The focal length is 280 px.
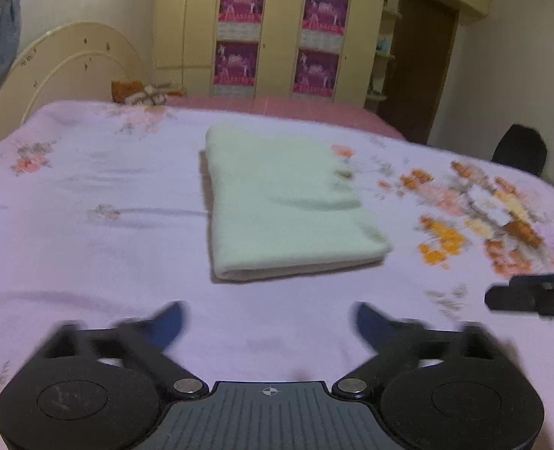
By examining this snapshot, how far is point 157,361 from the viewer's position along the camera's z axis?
69 mm

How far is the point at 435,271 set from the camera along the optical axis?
27.8 cm

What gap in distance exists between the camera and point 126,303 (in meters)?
0.20

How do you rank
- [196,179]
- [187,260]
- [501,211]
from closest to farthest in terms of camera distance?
[187,260]
[196,179]
[501,211]

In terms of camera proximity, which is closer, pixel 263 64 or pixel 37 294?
pixel 37 294

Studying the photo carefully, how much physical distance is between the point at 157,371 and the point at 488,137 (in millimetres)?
3305

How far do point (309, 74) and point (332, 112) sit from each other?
0.83 metres

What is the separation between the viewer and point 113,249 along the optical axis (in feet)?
0.81

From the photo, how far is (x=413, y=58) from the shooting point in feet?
8.51

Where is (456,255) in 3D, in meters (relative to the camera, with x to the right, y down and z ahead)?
(0.230, 0.036, 0.306)

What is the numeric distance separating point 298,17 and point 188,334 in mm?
2654

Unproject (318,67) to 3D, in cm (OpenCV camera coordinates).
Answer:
(39.2, -146.9, 230.7)

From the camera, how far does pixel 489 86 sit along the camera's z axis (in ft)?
6.84

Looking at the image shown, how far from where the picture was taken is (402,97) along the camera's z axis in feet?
9.56

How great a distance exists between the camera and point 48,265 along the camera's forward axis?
20.9 centimetres

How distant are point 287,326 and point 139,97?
74.36 inches

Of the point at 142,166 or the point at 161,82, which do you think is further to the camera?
the point at 161,82
